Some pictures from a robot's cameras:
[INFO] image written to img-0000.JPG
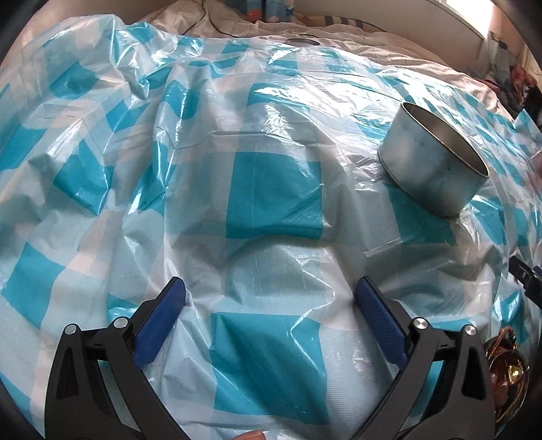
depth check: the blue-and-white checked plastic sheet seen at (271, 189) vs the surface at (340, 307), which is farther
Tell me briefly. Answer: the blue-and-white checked plastic sheet seen at (271, 189)
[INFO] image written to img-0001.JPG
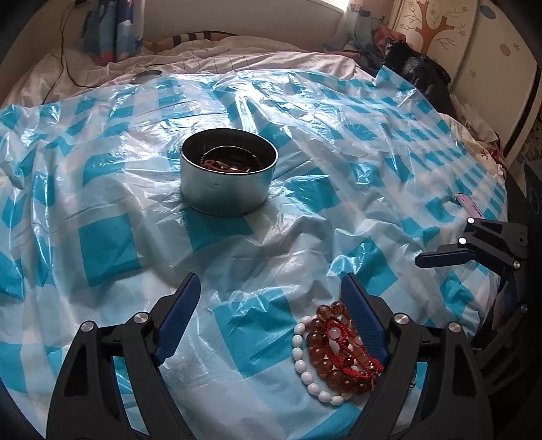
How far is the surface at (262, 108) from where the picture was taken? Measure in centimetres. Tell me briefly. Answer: Estimated at 33.5 cm.
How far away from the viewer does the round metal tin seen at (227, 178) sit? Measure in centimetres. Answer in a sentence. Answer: It's about 16.4 cm away.
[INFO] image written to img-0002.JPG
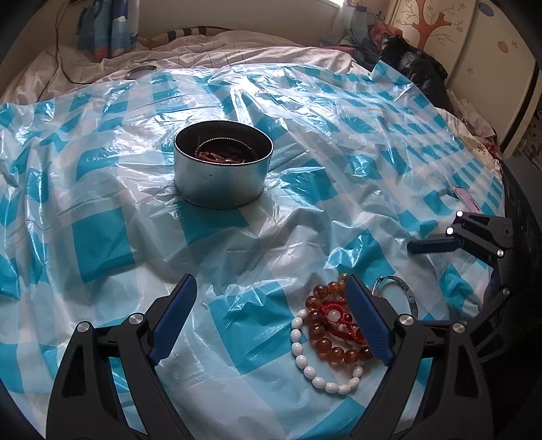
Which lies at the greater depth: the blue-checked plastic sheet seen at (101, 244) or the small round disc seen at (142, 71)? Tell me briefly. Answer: Farther: the small round disc
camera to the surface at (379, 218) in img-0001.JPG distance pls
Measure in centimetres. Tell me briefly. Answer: Approximately 22.0 cm.
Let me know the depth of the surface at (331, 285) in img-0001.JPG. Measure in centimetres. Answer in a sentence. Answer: It's about 17.0 cm away.
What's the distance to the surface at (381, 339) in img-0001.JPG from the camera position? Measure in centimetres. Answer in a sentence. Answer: It's 6.3 cm away.
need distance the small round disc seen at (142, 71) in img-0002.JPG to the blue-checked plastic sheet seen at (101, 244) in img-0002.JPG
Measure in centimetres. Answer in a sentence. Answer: I get 60.3 cm.
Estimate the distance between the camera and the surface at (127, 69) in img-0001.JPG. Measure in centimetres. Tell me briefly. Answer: Approximately 44.7 cm.
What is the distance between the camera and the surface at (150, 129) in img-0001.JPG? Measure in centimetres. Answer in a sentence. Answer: I'd estimate 25.7 cm.
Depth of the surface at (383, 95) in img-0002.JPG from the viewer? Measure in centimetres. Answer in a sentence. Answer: It's 62.6 cm away.
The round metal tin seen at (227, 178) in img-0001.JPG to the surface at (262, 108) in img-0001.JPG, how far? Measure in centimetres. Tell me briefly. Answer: Just about 23.9 cm.
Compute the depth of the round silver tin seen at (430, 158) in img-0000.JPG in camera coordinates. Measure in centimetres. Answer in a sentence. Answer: It's roughly 10.4 cm from the lens.
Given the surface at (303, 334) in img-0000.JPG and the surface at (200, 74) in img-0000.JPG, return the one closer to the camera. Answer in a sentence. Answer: The surface at (303, 334) in img-0000.JPG is closest.
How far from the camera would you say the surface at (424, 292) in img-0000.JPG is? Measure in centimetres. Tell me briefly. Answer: Maybe 9.3 cm.
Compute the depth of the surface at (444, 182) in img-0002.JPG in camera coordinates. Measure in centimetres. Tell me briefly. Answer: Depth: 31.2 cm.
